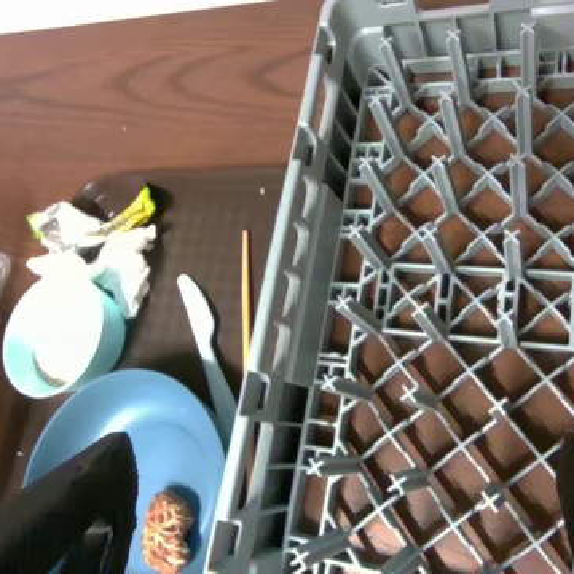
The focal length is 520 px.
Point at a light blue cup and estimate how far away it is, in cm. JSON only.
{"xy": [66, 318], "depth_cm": 52.1}
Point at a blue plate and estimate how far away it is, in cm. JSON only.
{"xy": [134, 401], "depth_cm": 45.6}
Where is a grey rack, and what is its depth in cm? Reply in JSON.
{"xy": [570, 231], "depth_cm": 39.2}
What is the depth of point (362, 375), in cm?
41.8
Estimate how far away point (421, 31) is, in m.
0.449
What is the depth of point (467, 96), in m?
0.446
